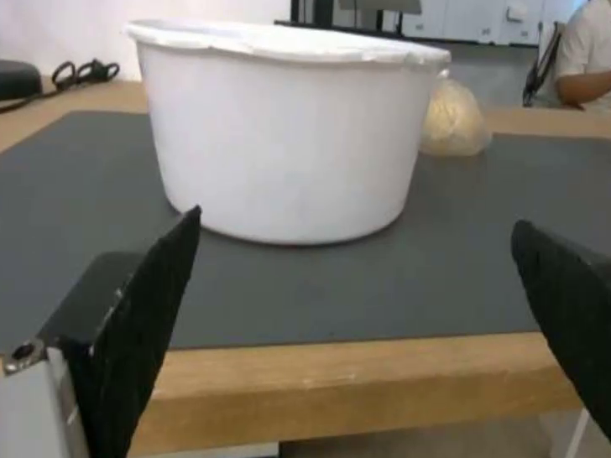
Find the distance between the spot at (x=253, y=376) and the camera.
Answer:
18.3 centimeters
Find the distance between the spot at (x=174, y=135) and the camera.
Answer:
25.9 centimeters
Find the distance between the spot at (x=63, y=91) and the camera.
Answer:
63.8 centimeters
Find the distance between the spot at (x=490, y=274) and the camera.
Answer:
26.5 centimeters
